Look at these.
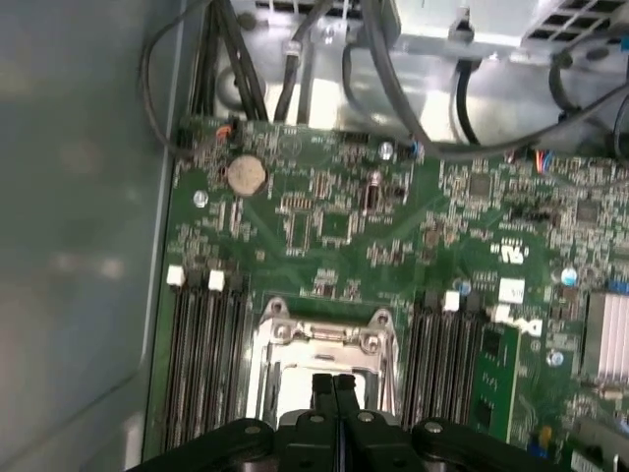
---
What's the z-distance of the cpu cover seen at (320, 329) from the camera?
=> around 20.0 cm
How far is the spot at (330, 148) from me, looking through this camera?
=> around 20.7 cm
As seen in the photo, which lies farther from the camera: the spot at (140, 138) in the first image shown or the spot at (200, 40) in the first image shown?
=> the spot at (200, 40) in the first image shown
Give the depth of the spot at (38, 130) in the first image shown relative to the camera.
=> around 10.9 cm
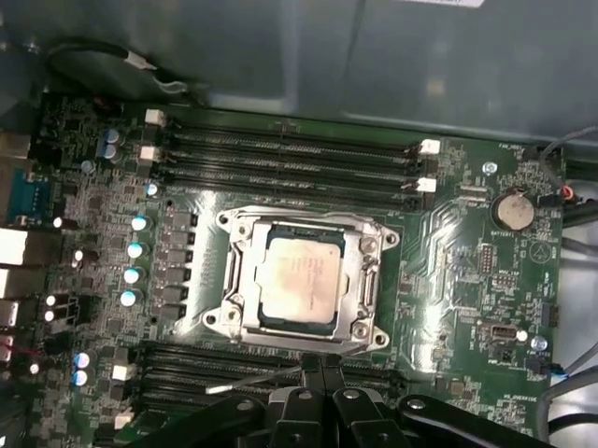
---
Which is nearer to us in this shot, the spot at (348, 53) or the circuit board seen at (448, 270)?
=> the spot at (348, 53)
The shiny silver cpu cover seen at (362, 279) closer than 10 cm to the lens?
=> no
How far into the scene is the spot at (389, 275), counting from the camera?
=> around 20.6 cm
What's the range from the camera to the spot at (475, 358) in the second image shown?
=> around 20.3 cm
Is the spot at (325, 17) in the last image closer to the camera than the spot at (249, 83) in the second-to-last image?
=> yes
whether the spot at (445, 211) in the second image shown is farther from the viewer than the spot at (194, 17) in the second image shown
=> yes
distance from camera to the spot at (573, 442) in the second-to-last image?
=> around 17.9 cm
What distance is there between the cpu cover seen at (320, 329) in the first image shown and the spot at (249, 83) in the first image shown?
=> around 14.0 cm
